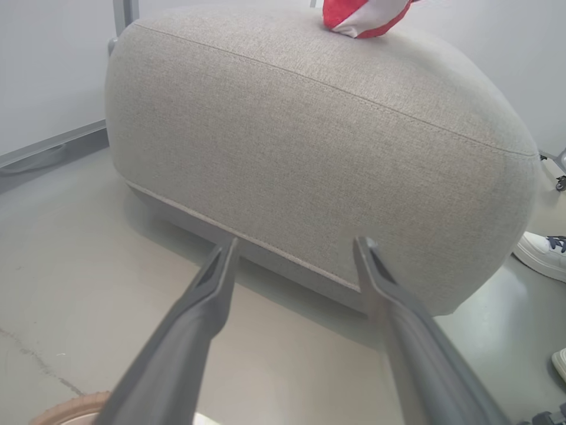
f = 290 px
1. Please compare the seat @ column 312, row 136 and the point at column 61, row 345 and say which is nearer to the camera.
The seat @ column 312, row 136 is closest.
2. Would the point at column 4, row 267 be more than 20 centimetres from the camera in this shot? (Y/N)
Y
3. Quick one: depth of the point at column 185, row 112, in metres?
I'd estimate 0.327 metres.
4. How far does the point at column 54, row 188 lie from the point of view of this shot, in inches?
22.0 inches from the camera.
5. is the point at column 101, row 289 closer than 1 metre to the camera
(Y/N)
Y
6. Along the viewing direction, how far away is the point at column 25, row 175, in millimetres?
577 millimetres.
